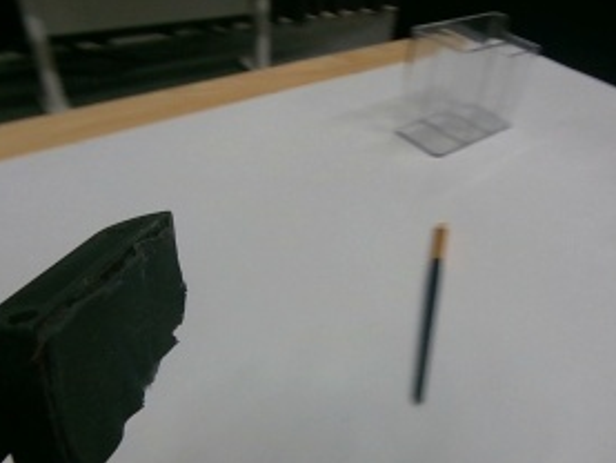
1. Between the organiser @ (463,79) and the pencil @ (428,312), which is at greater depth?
The organiser.
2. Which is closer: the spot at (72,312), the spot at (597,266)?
The spot at (72,312).
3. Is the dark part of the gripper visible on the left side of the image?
Yes, it is visible.
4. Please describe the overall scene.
A slightly blurred view shows a pale table surface with a wooden strip along its far edge. A slender dark stick with an orange-tan end lies on the table, and a transparent container stands behind it. A dark, rough-edged gripper part is visible at the lower left, and the background is dim.
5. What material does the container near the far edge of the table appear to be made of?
It appears to be made of clear plastic.
